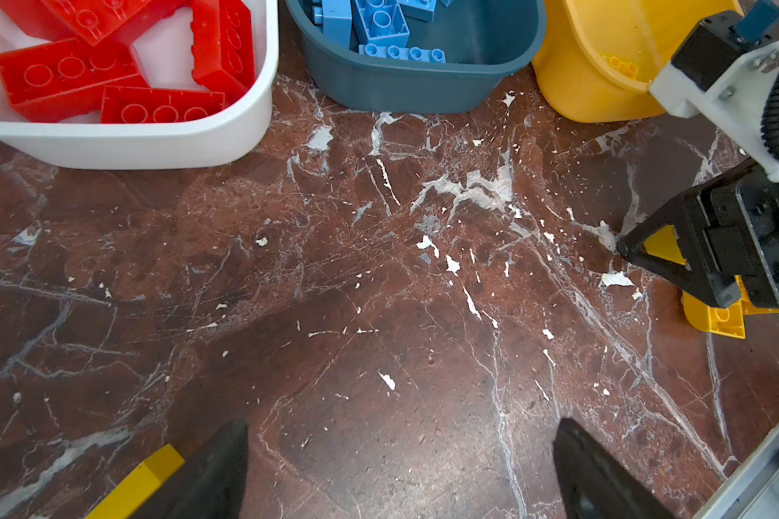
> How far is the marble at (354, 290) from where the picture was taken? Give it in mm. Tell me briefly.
Close to 232 millimetres.
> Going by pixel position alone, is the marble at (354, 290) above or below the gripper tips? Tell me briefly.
The marble at (354, 290) appears above the gripper tips in the image.
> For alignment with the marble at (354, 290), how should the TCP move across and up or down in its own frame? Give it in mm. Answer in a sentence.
Go 27 millimetres to the left and 45 millimetres down.
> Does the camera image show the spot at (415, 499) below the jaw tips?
Yes.
